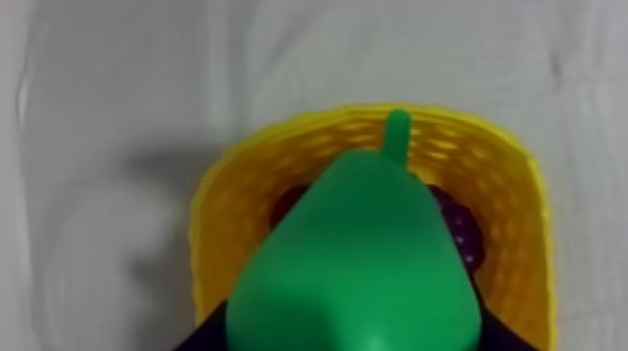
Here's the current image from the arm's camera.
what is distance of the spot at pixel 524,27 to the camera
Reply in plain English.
The camera's distance to the spot at pixel 524,27 comes out to 32.4 centimeters.
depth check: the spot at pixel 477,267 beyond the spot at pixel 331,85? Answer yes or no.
no
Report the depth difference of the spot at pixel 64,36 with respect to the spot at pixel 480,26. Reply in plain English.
Compared with the spot at pixel 480,26, the spot at pixel 64,36 is farther from the lens by 8.9 centimeters.
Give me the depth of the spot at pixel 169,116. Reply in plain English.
Relative to the camera, the spot at pixel 169,116 sits at a depth of 38.4 centimeters.
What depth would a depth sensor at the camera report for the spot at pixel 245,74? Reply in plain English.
The camera's distance to the spot at pixel 245,74 comes out to 37.1 centimeters.
